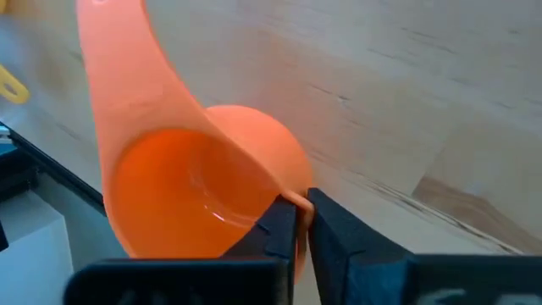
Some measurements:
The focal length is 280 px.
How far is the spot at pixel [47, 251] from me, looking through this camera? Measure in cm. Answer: 223.8 centimeters
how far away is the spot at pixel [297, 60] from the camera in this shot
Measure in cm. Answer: 12.6 centimeters
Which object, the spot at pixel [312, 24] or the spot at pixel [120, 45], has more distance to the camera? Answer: The spot at pixel [312, 24]
